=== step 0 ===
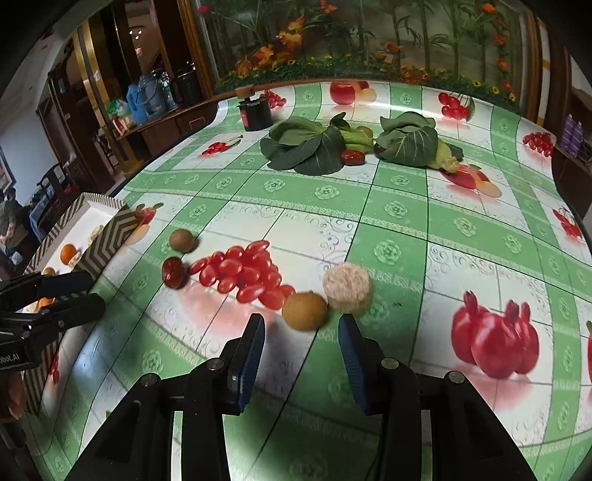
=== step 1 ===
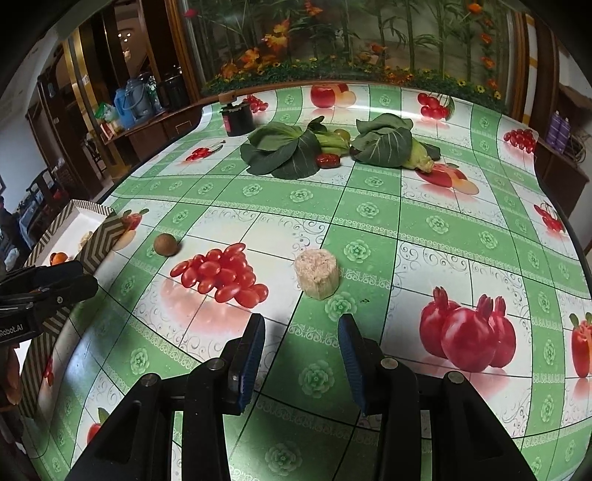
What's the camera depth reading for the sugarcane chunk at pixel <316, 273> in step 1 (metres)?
Its depth is about 0.139 m.
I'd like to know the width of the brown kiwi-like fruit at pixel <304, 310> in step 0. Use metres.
Close to 0.027 m.
